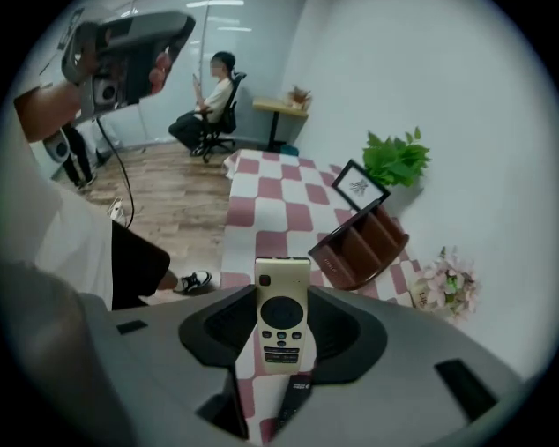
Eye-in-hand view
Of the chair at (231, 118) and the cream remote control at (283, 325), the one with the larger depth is the chair.
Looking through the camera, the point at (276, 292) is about 95 mm away.
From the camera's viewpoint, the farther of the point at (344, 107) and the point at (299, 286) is the point at (344, 107).
